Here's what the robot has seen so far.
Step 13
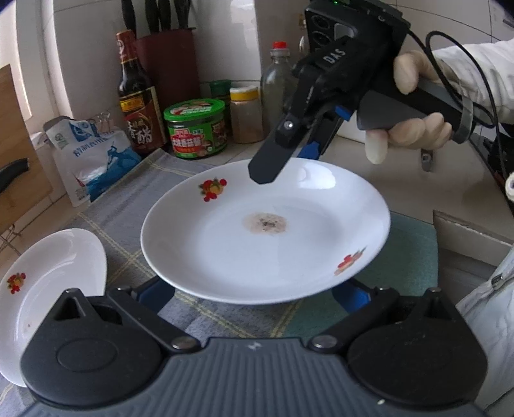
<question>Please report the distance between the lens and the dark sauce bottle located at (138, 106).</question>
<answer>13.3 inches</answer>
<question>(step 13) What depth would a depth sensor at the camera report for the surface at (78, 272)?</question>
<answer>7.7 inches</answer>
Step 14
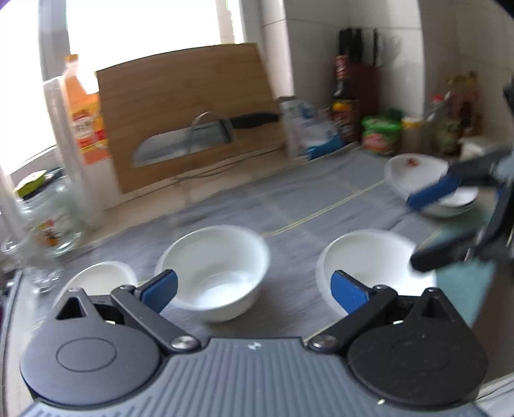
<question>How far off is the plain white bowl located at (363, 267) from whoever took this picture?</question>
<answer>9.6 inches</answer>
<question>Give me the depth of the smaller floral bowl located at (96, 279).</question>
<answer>9.1 inches</answer>
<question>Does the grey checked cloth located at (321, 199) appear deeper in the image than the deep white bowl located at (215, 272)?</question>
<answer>yes</answer>
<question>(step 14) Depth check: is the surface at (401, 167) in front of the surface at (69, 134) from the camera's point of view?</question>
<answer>no</answer>
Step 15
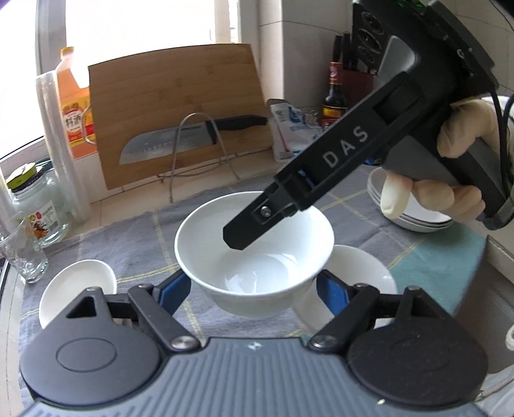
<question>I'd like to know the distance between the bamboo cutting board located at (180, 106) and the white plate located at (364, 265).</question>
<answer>16.3 inches</answer>
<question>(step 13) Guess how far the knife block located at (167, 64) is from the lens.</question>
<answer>14.1 inches</answer>
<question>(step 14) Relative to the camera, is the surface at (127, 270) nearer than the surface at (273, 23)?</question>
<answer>yes</answer>
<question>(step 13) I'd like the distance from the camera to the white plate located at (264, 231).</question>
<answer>7.3 inches</answer>
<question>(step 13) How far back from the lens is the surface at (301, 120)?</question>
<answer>4.9 inches</answer>
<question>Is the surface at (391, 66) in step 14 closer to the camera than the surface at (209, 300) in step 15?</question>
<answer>no</answer>
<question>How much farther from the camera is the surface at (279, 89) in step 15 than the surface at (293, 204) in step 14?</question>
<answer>7.4 inches</answer>
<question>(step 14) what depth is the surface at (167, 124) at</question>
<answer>15.8 inches</answer>
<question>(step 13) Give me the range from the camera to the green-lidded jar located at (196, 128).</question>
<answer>13.7 inches</answer>
